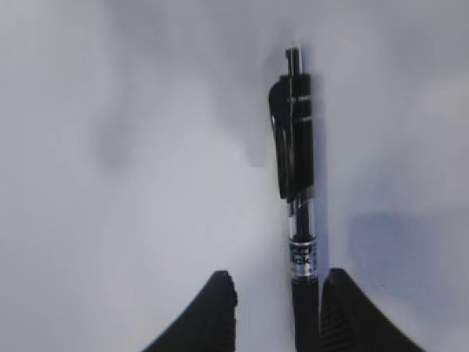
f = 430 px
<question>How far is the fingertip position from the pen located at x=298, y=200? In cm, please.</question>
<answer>Around 5.2 centimeters to the pen located at x=298, y=200.</answer>
